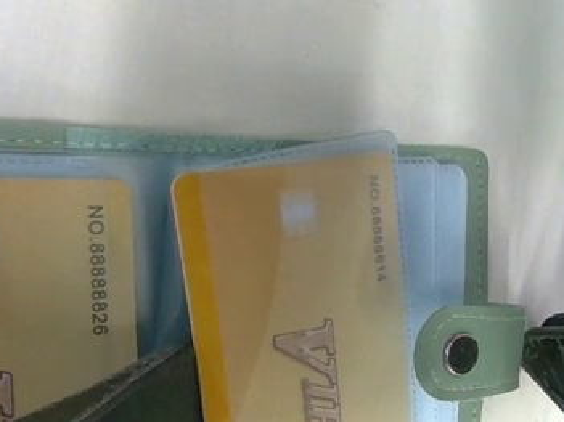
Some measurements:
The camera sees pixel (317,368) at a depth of 14.8 cm.
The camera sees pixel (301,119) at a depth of 16.3 cm.
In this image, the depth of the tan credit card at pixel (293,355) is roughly 14.5 cm.
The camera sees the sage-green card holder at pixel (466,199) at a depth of 17.9 cm.
